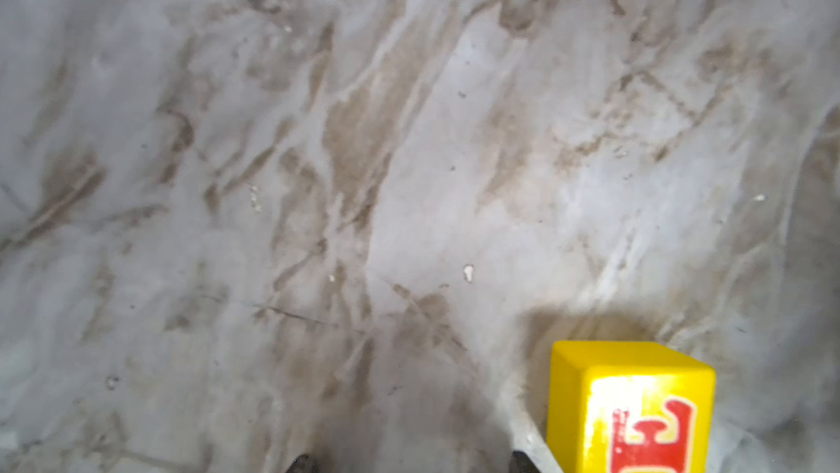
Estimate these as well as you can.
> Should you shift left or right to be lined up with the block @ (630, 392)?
right
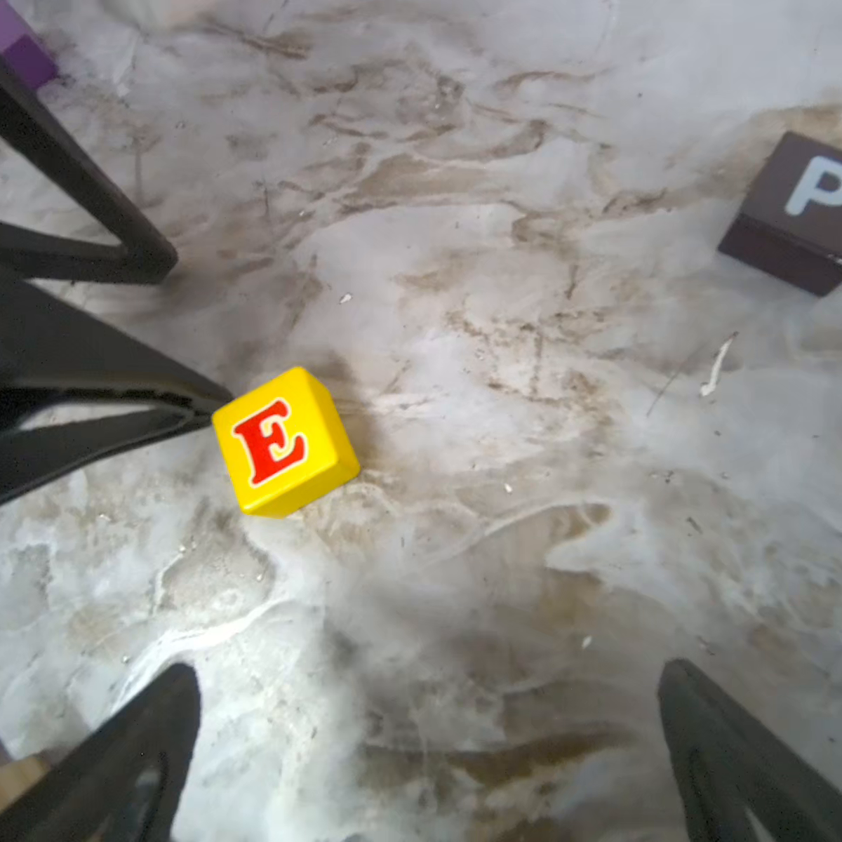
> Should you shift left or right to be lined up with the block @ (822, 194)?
right
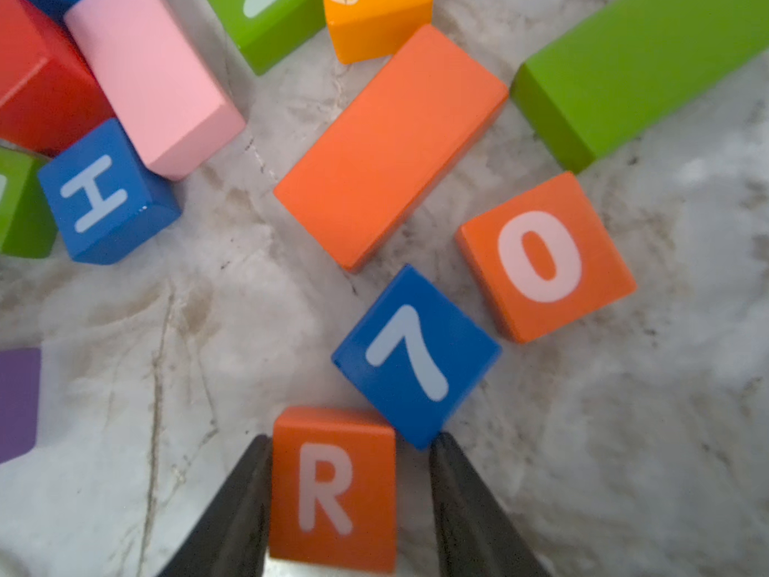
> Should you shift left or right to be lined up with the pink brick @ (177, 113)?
left
